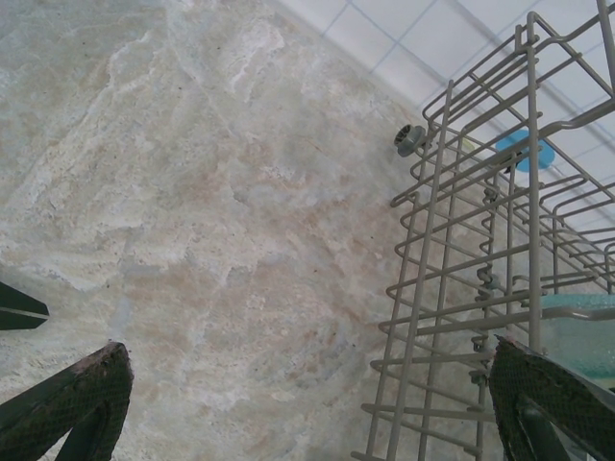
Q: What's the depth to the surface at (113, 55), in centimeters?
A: 29.3 cm.
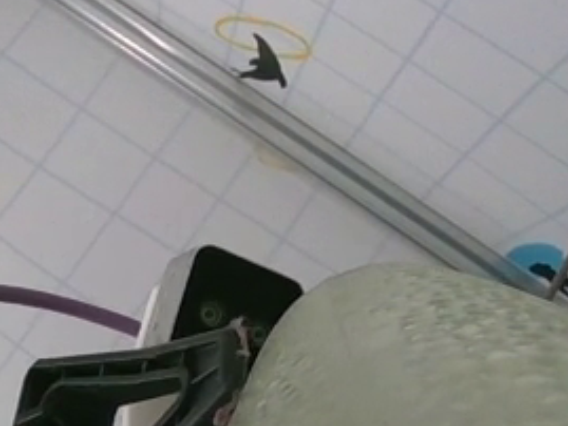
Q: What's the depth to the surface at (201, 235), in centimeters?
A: 82.6 cm.
